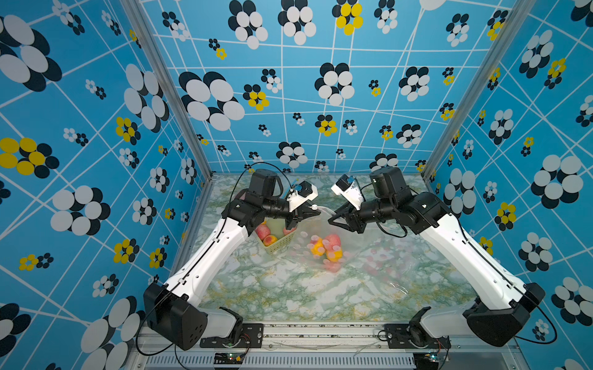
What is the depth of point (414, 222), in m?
0.465
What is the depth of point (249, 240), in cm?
97.8
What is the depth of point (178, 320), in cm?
38.2
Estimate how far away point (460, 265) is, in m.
0.434
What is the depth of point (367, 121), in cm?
103.6
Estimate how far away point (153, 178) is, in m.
0.833
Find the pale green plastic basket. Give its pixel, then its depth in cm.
(277, 226), 100.2 cm
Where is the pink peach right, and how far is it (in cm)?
(333, 239), 77.9 cm
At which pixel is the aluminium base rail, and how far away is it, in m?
(286, 346), 0.739 m
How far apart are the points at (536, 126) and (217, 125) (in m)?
1.154
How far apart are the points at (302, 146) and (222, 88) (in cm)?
43.4
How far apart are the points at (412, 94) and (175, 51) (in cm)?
91.9
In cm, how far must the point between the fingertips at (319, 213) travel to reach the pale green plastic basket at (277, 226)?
37.3
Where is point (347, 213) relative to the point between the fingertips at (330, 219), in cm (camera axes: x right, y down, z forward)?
3.4, -2.4, -8.2
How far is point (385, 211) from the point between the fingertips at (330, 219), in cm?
16.9
